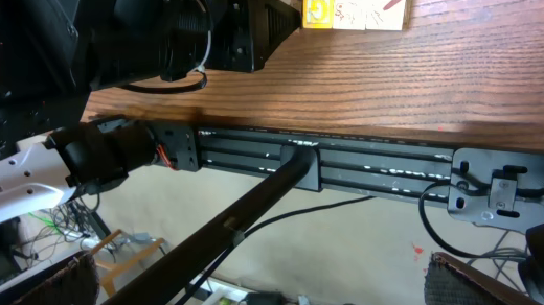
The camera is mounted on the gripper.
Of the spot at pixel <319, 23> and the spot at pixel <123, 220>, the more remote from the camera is the spot at pixel <123, 220>.
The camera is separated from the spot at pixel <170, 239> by 204.8 cm.
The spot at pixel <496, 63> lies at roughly 28.4 cm from the camera.
